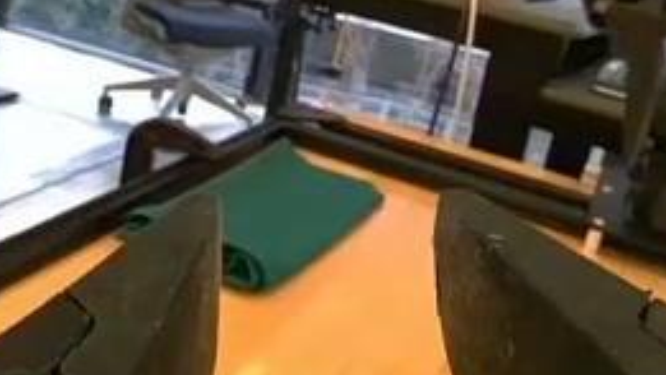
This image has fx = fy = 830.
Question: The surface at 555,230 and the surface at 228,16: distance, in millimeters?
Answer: Best guess: 1929 millimeters.

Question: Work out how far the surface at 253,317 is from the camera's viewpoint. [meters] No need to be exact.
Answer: The surface at 253,317 sits about 0.52 meters away.

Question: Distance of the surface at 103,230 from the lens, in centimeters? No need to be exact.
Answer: It's 57 centimeters away.

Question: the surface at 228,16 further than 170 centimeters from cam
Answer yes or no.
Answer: yes

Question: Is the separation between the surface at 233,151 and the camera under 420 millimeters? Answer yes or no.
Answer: no

